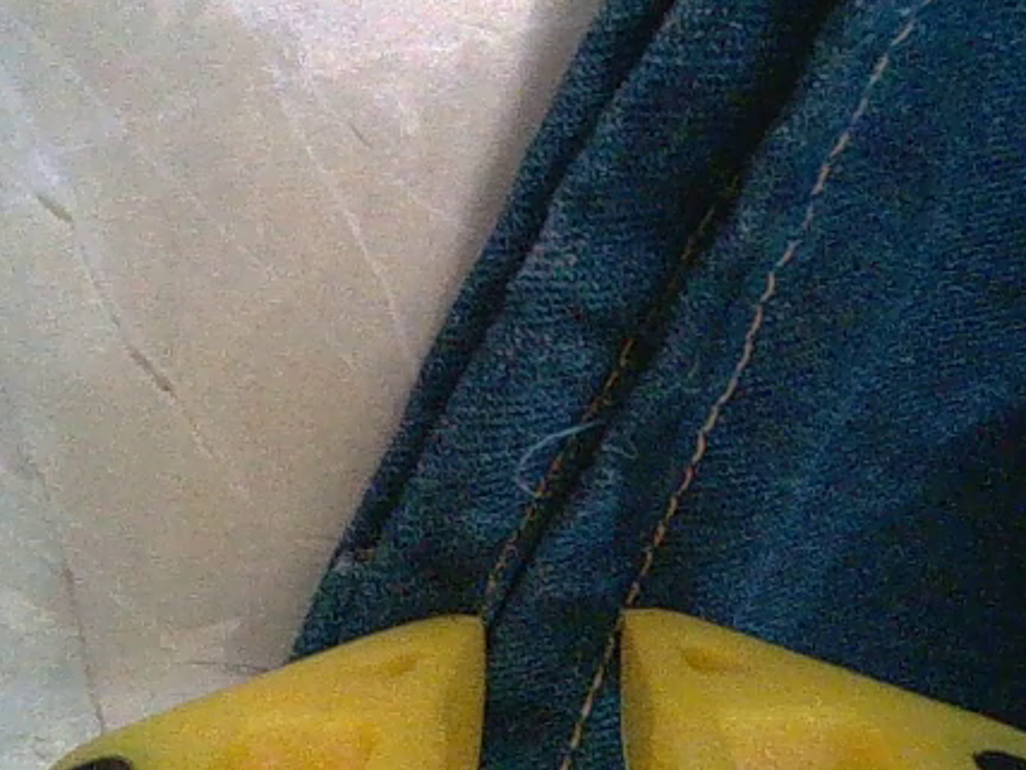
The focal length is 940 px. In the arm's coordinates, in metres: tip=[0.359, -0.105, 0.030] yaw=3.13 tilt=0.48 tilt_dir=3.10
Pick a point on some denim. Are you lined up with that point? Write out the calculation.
Denim: at (888, 253)
Going straight down, the gripper lands at: (548, 659)
Error right in the image ~ 0.034 m
Error up in the image ~ 0.037 m
Image right, in the arm's axes = (cos(yaw), sin(yaw)) = (cos(3.13), sin(3.13)) = (-1.000, 0.012)
Image up, in the arm's axes = (-sin(yaw), cos(yaw)) = (-0.012, -1.000)
Move = error right * image right + error up * image up = 0.034 * (-1.000, 0.012) + 0.037 * (-0.012, -1.000) = (-0.034, -0.037) m
Target = tip + move = (0.359, -0.105) + (-0.034, -0.037) = (0.325, -0.142) m
Length of the move = sqrt((-0.034)**2 + (-0.037)**2) = 0.050 m
Lined up (within 0.02 m)? 0.050 >= 0.02, so no
